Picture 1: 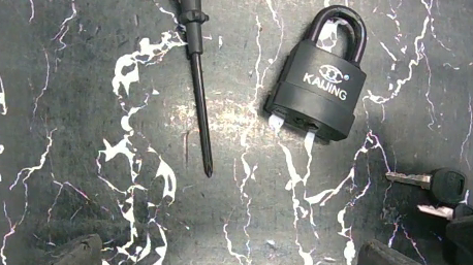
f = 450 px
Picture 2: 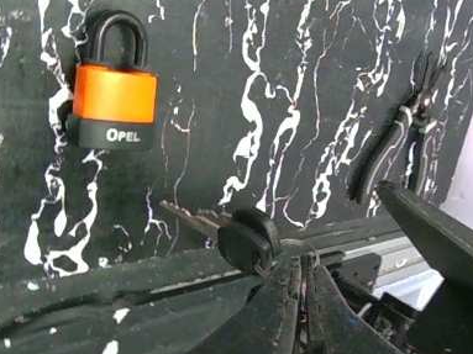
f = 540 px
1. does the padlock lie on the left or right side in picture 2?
left
